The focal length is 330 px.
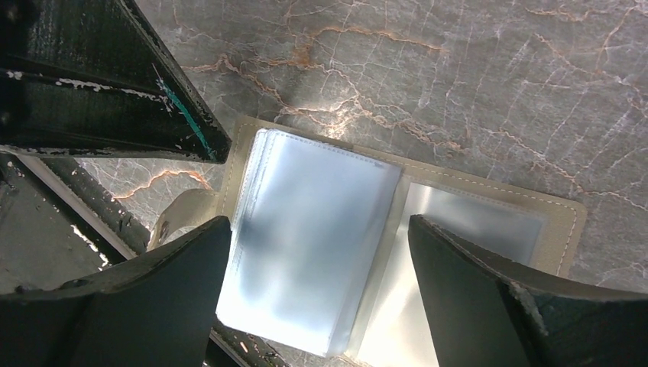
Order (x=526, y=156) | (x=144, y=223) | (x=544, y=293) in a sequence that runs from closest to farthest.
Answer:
(x=544, y=293), (x=526, y=156), (x=144, y=223)

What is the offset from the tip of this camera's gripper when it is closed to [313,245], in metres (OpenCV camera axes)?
(-0.003, 0.011, 0.003)

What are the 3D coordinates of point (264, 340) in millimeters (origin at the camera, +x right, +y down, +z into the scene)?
(-33, 89, 188)

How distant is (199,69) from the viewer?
7.30 inches

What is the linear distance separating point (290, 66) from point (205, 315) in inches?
4.81

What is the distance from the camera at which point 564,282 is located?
7.5 centimetres

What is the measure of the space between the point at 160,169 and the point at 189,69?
61 millimetres

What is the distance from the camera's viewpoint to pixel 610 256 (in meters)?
0.133

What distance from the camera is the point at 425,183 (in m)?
0.152

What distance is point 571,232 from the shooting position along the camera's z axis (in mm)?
136

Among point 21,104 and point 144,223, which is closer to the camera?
point 21,104

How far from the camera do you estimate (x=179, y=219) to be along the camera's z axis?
0.510 ft

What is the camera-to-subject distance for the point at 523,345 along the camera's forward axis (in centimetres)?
6.6

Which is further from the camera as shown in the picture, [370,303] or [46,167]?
[46,167]

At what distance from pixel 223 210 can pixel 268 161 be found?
0.052 m

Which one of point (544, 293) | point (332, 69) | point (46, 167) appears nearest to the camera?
point (544, 293)

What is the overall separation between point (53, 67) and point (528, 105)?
0.175 meters

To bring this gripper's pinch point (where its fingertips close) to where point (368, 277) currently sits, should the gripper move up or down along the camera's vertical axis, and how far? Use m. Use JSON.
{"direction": "down", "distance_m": 0.026}

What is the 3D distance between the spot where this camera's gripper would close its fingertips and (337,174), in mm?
23

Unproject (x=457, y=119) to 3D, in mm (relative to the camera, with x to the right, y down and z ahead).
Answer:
(61, -29, 148)

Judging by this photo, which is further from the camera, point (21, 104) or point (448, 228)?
point (448, 228)

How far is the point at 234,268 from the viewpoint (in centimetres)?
15.7

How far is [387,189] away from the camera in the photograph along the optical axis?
150 millimetres

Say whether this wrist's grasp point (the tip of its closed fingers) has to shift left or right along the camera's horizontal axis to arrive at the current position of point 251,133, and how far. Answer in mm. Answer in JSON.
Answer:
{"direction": "left", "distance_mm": 36}

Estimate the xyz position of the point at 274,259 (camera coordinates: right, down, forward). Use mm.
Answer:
(-22, 35, 154)

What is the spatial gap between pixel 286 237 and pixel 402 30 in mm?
110

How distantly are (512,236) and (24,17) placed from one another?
0.188 metres
